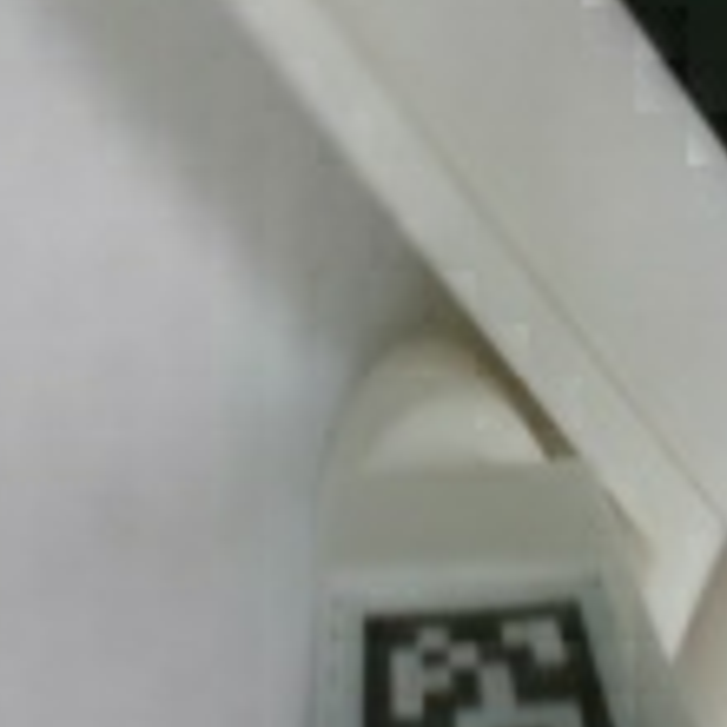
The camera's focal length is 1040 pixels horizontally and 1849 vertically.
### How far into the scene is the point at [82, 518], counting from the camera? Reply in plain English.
Depth: 15.2 cm.

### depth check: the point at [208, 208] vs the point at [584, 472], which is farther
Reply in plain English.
That would be the point at [208, 208].

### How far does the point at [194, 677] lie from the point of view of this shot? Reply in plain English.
Approximately 15.5 cm.

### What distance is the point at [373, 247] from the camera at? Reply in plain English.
15.1 cm, roughly.

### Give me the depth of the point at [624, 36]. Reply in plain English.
It's 12.4 cm away.

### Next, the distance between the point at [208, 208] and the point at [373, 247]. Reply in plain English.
Roughly 2.3 cm.

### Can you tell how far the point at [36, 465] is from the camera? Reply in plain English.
15.1 cm.

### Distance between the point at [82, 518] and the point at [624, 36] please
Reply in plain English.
roughly 8.4 cm

